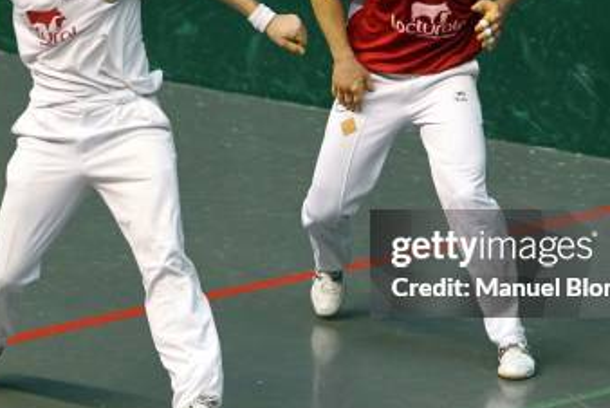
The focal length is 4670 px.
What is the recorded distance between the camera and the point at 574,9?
2031 centimetres

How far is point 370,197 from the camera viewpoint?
1945 centimetres

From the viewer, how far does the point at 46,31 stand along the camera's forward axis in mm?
14683

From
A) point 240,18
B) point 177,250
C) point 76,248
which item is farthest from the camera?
point 240,18

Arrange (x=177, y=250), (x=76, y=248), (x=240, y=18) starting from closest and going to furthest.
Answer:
(x=177, y=250) → (x=76, y=248) → (x=240, y=18)

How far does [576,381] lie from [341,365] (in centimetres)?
87

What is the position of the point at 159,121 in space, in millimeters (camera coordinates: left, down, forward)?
(461, -261, 14829)

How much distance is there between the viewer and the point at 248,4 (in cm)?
1484

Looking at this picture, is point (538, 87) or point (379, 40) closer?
point (379, 40)

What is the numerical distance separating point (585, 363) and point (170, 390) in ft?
4.84

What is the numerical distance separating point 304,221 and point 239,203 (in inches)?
106

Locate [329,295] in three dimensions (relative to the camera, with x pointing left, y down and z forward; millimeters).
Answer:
(-88, 329, 16874)

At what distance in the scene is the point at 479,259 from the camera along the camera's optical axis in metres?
15.8

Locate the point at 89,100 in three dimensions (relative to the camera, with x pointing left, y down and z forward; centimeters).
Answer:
(68, -33, 1474)

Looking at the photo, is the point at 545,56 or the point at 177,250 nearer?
the point at 177,250

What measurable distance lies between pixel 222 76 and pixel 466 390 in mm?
7262

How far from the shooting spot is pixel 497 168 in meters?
20.3

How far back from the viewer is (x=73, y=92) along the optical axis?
14770 millimetres

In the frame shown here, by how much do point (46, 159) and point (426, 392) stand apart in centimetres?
161

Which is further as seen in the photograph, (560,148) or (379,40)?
(560,148)

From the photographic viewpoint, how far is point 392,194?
19.6 m

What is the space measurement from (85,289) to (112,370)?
1.61 m

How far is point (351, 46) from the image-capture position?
16403 millimetres
